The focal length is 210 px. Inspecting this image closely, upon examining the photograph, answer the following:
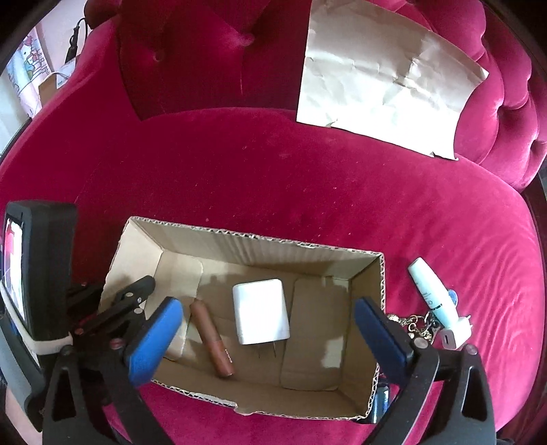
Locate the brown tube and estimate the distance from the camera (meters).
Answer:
(212,337), 0.158 meters

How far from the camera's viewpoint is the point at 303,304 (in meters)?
0.180

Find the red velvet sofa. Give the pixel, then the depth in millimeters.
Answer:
[274,178], 241 millimeters

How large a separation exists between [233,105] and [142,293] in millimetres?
348

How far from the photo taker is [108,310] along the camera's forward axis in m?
0.111

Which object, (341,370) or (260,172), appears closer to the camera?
(341,370)

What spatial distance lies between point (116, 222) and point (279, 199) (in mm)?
218

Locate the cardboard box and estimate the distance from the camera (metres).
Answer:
[256, 238], 0.140 metres

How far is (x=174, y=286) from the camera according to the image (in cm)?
19.0

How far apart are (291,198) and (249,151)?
9.4cm

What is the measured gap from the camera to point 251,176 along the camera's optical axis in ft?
0.801

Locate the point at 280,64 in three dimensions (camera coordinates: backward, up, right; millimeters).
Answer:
(-255, 278, 16)

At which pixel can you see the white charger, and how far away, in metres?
(261,312), 0.157 metres

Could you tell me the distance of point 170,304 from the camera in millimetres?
95

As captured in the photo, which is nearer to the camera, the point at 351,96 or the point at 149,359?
the point at 149,359

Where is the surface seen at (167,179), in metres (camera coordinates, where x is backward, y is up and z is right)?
(-0.250, 0.077, -0.138)

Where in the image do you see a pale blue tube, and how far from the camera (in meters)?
[432,296], 0.161 meters

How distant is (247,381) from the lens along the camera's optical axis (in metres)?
0.153

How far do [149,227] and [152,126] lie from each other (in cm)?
28.8

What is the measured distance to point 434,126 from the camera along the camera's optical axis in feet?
0.813

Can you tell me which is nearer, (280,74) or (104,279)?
(104,279)

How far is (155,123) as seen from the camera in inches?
12.70

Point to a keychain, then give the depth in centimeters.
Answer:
(415, 325), 16.3 centimeters
